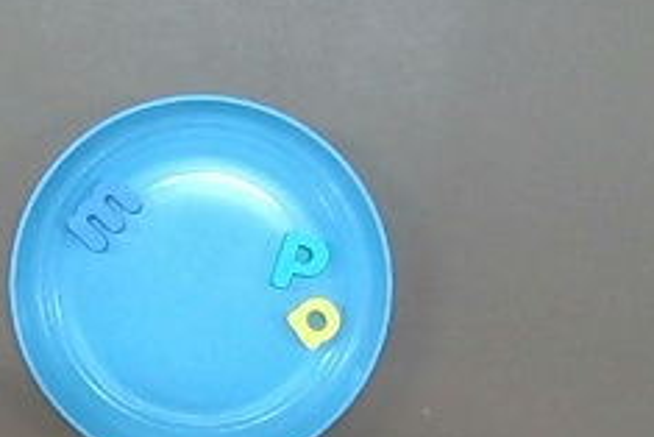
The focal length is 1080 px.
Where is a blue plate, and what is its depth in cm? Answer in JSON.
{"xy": [204, 257], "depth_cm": 57.4}
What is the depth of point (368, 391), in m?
0.59
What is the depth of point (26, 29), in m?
0.56
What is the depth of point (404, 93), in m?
0.56
